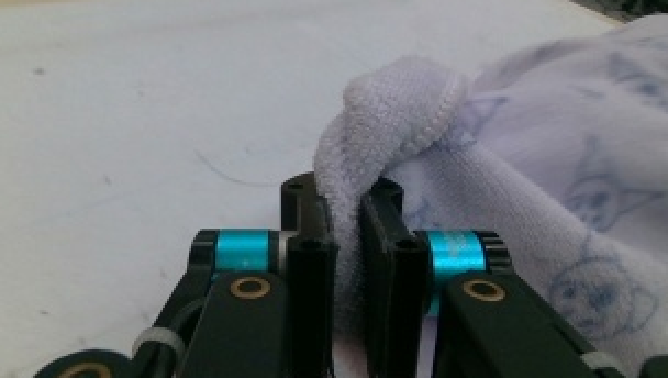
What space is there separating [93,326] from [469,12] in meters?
0.425

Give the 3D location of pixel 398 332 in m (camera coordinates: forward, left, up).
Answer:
(0.082, -0.011, -0.024)

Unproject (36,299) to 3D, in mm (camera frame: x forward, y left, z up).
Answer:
(145, 96, -36)

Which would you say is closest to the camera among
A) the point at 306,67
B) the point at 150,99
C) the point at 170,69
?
the point at 150,99

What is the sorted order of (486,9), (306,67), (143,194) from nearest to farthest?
(143,194) < (306,67) < (486,9)

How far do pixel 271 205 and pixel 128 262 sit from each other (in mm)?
63

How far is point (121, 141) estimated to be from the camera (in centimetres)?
21.4

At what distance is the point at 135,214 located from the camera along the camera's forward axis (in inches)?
7.18

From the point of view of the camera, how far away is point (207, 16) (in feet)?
1.108

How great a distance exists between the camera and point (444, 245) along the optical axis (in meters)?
0.086

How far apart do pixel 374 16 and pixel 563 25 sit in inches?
8.05

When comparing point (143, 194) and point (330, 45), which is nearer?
point (143, 194)

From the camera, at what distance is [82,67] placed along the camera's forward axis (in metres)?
0.256

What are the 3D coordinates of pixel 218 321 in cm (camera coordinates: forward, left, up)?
(6.3, 1.6, -1.8)

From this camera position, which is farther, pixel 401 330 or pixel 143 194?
pixel 143 194

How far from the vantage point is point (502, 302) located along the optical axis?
0.234ft

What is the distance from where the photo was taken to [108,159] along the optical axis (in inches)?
8.00

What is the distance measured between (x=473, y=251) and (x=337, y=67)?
248mm

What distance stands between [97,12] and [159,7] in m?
0.043

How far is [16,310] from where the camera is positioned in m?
0.141

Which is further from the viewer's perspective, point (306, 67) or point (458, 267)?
point (306, 67)

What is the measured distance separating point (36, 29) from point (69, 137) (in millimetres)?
119

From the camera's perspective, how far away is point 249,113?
0.253m
